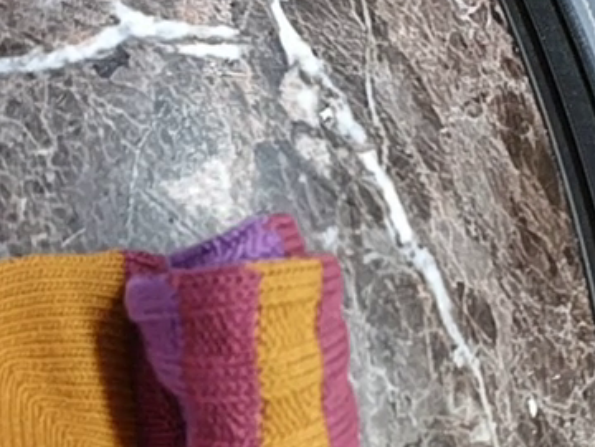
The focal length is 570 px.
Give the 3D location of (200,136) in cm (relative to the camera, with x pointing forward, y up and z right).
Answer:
(11.7, 1.8, -2.0)

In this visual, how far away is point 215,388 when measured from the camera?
0.075m

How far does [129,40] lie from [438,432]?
0.114 meters

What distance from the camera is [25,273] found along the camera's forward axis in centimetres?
8.4

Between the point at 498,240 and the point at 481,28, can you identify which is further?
the point at 481,28

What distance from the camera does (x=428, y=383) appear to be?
0.422ft

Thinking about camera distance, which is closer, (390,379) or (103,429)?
(103,429)

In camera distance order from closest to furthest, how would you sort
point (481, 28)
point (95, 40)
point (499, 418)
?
1. point (95, 40)
2. point (499, 418)
3. point (481, 28)

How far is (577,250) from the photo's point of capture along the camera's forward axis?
0.569 ft

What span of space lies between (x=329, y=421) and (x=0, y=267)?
57 millimetres

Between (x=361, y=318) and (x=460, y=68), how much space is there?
88 millimetres

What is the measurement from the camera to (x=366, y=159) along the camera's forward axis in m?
0.137

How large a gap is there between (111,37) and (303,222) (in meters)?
0.058

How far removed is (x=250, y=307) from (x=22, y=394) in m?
0.040

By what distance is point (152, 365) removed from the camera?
8.3 centimetres

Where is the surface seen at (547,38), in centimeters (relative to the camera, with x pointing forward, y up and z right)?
(20.1, 7.4, 9.8)

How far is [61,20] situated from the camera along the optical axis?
0.355ft

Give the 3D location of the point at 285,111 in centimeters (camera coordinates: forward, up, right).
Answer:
(12.9, 2.6, -0.3)

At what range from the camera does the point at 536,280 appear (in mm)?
158

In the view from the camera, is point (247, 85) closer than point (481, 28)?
Yes

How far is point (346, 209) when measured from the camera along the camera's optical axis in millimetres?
130

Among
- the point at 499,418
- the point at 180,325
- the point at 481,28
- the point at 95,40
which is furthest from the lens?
the point at 481,28

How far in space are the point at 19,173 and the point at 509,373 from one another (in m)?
0.129
